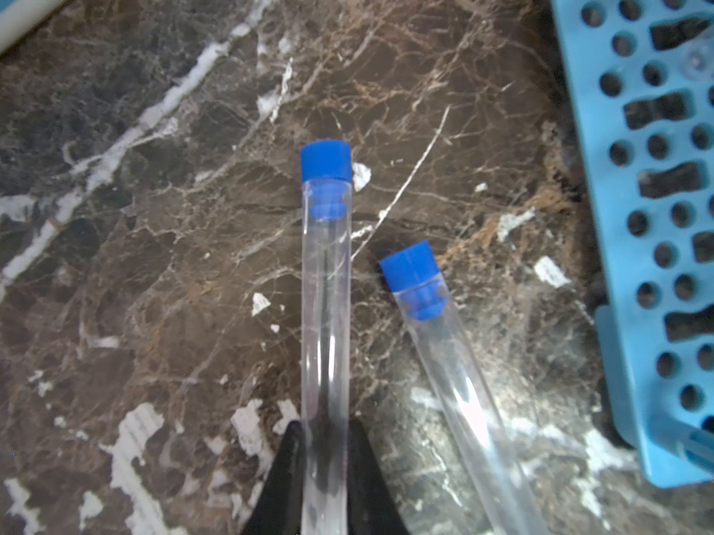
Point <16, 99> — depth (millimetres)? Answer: The depth is 92 millimetres.
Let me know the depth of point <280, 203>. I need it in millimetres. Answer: Around 98 millimetres.
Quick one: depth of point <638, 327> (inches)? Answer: Point <638, 327> sits about 3.8 inches away.
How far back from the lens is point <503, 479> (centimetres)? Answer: Maybe 10.3 centimetres.
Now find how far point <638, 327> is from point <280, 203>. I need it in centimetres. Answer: Looks like 11.3 centimetres.
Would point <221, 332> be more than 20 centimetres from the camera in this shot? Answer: Nope
